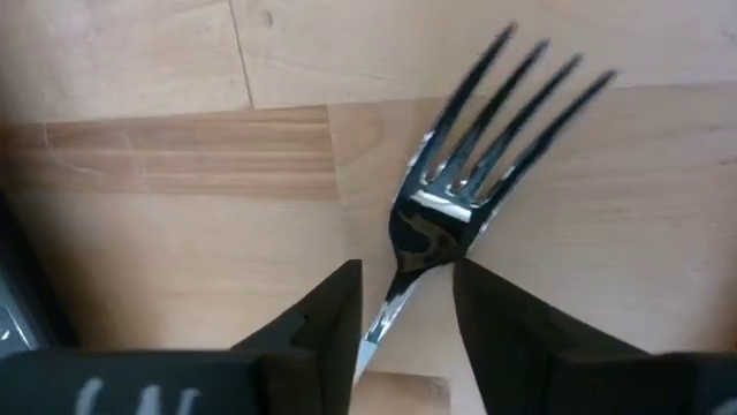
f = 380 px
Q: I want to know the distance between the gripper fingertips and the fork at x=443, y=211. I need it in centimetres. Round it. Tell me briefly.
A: The fork at x=443, y=211 sits 2 centimetres from the gripper's fingertips.
